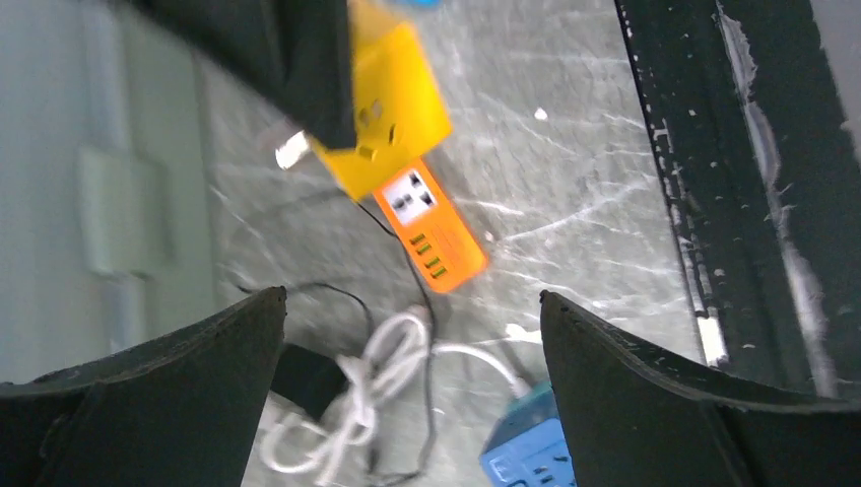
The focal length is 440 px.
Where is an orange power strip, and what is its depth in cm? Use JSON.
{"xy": [450, 258], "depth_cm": 33.8}
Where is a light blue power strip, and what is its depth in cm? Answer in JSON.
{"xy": [524, 459], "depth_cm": 25.9}
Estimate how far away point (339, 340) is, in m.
0.397
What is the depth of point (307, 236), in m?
0.411
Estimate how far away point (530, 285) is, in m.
0.351
